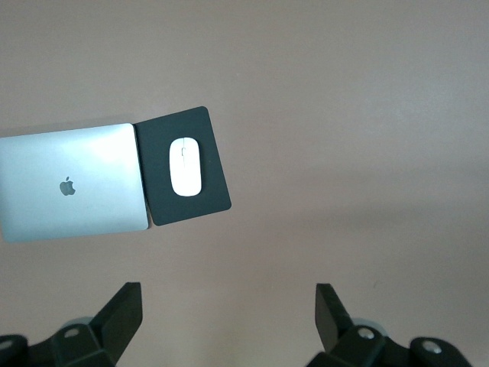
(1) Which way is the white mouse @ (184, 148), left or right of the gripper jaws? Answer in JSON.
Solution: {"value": "left"}
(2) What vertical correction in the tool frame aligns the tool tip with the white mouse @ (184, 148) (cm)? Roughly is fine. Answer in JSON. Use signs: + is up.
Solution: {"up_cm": 10}
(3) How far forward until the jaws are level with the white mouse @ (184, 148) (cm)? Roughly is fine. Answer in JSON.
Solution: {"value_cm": 41}
